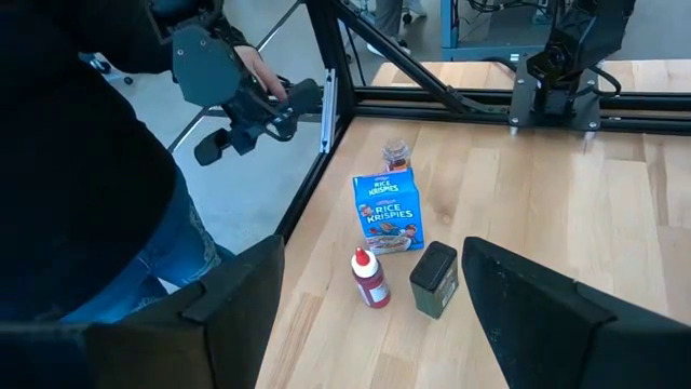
The small bottle at pixel (x=368, y=271): how far above or below the gripper axis, as the wrist camera sees it? Report lengths in inches.
6.3 in down
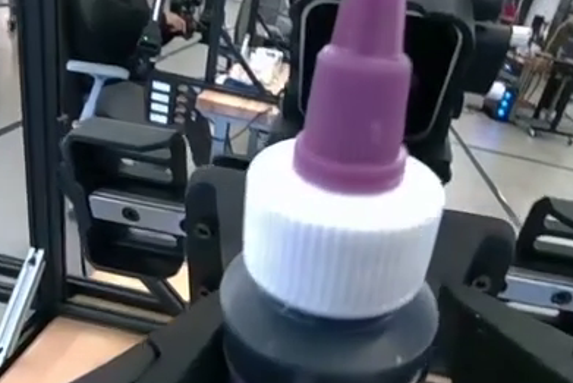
The small bottle at pixel (x=326, y=295): how far above or below the gripper axis, as the wrist camera sees it? Report lengths in inches.
0.9 in up
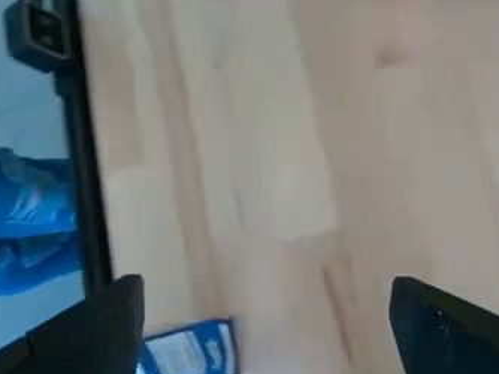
The blue cereal box at pixel (x=187, y=355): how far above or below the gripper axis, as the wrist camera sees it? Report lengths in inches.
4.4 in down
